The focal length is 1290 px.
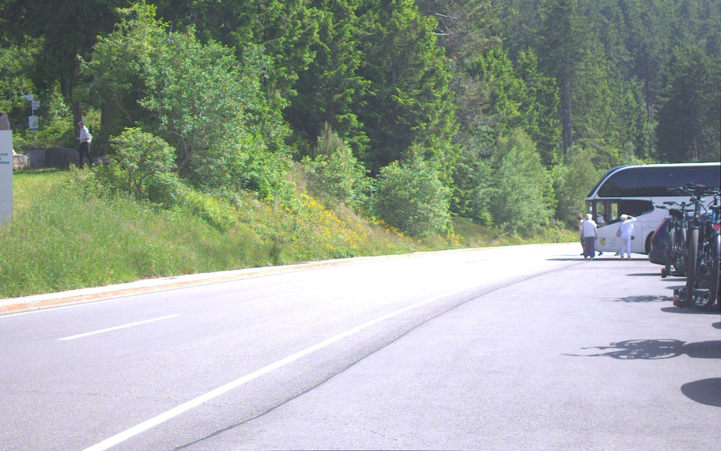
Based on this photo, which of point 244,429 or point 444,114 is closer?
point 244,429

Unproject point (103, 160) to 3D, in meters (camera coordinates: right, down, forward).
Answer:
(-9.79, -2.32, 49.52)

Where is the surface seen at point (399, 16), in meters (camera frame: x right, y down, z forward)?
(2.42, -11.91, 75.62)

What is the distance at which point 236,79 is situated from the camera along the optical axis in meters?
47.3

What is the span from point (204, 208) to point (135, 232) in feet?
22.3

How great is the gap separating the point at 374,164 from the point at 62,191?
3131 cm

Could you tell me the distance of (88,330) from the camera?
17171 millimetres

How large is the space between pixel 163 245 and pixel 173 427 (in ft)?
88.4

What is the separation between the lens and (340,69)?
2827 inches

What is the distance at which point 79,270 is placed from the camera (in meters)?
30.3

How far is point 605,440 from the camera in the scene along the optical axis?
830cm

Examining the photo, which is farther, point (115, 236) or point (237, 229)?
point (237, 229)

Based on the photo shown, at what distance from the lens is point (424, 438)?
8.45 metres

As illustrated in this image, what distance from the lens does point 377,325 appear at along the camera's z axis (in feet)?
55.4

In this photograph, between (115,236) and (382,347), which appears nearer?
(382,347)

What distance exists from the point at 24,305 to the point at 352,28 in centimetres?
5191

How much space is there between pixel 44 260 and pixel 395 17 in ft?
163

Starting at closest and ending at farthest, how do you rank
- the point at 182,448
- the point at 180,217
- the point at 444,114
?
1. the point at 182,448
2. the point at 180,217
3. the point at 444,114

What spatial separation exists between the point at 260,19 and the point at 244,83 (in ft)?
24.6

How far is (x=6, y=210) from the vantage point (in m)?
33.0

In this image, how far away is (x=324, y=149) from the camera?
64090mm

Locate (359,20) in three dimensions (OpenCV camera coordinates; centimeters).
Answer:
(7, -1122, 7244)

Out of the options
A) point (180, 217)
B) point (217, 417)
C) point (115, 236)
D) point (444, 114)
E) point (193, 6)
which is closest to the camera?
point (217, 417)
